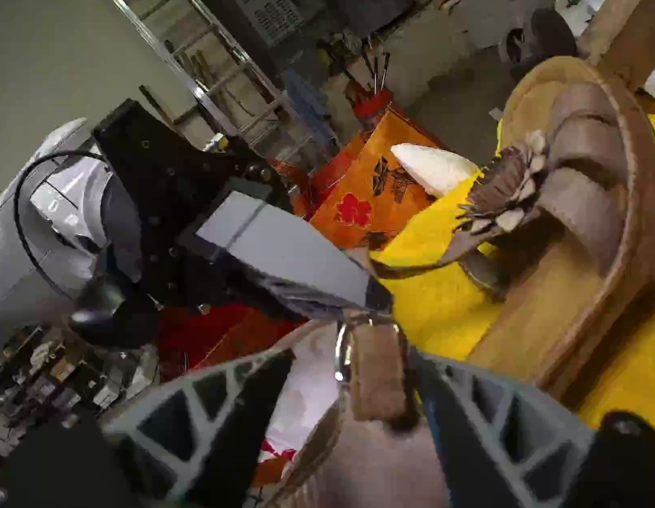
Looking through the camera, the spot at column 385, row 43 is about 3.0 meters away.
Looking through the camera, the spot at column 425, row 366 is about 0.1 meters away.
Looking through the camera, the buckled ankle strap at column 380, row 374 is about 0.1 meters away.
Looking through the camera, the spot at column 57, row 16 is about 2.2 meters away.
Looking through the camera, the spot at column 149, row 49 is about 2.5 meters away.
